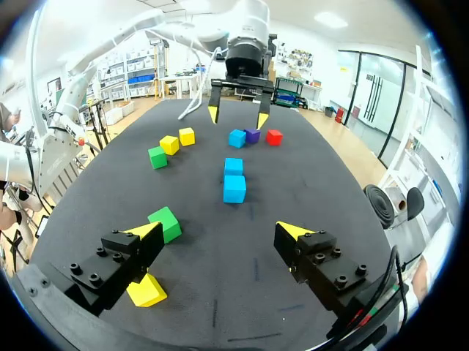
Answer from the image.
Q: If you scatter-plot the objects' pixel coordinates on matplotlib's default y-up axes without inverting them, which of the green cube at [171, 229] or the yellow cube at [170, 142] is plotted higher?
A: the green cube
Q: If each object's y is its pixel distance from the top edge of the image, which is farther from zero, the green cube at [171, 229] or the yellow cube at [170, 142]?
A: the green cube
